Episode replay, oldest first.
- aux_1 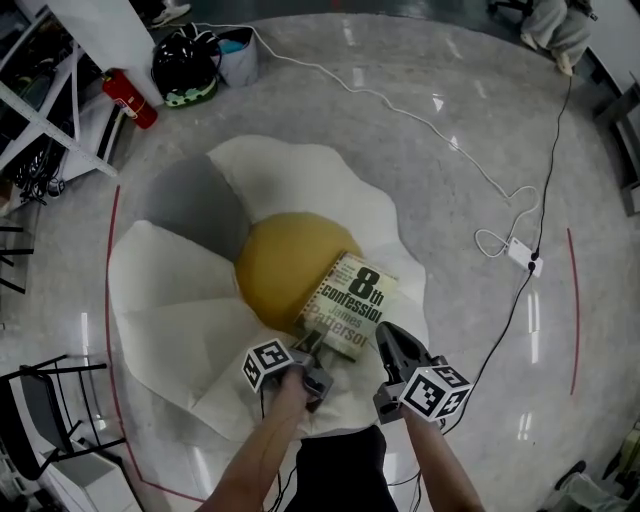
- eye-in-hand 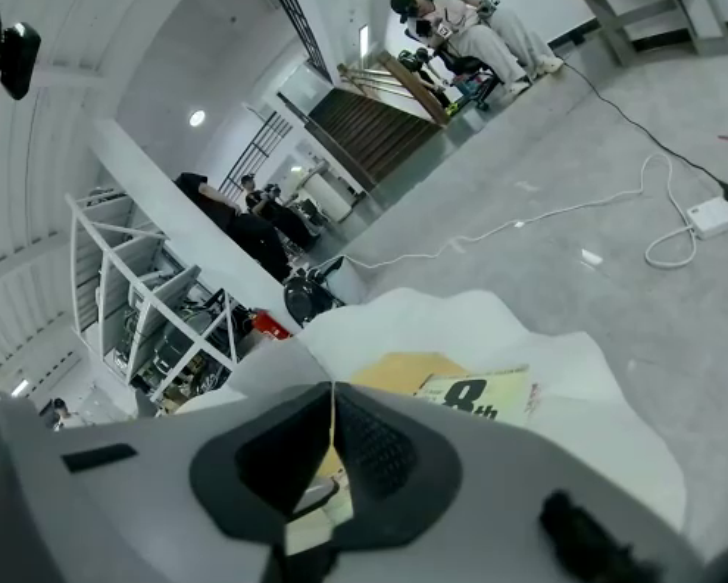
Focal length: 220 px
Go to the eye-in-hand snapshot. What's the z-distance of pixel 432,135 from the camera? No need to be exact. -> 2.8 m.
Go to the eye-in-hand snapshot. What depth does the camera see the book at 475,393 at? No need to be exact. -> 0.3 m.
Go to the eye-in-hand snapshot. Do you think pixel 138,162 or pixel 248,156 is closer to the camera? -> Pixel 138,162.
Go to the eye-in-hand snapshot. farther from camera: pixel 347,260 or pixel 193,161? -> Pixel 193,161.
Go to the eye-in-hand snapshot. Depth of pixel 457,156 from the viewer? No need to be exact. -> 1.2 m.
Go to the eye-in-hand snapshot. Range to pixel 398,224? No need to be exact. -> 1.4 m.
